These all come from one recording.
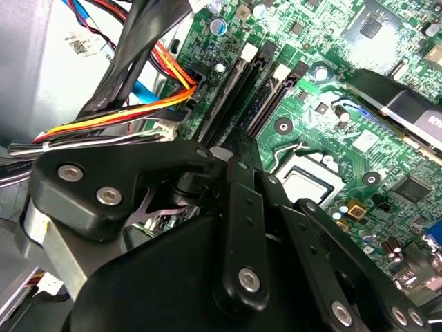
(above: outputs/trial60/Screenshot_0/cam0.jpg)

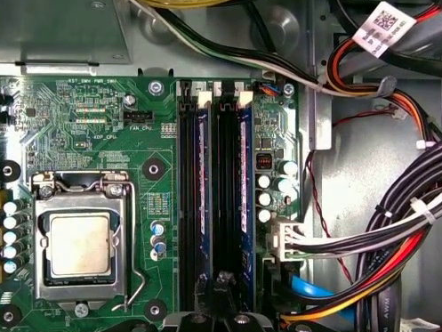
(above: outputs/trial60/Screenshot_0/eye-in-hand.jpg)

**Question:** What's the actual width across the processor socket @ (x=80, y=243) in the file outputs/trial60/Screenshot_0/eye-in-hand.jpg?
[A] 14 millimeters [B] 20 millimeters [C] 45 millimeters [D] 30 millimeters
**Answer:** D

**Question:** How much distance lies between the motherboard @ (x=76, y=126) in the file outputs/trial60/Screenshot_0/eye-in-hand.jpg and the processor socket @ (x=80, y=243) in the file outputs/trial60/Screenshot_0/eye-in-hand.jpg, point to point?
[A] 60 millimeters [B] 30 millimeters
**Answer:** A

